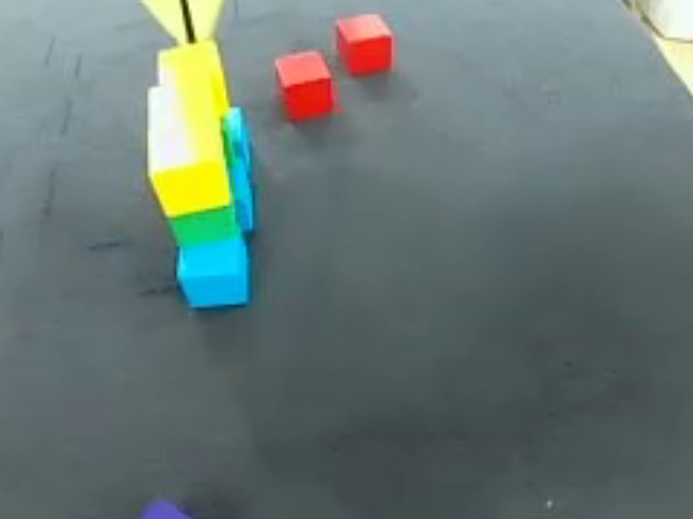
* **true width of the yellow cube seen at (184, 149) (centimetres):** 3
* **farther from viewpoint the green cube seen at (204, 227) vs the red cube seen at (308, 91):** red cube
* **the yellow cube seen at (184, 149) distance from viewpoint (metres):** 0.26
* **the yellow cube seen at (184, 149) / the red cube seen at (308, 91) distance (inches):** 5
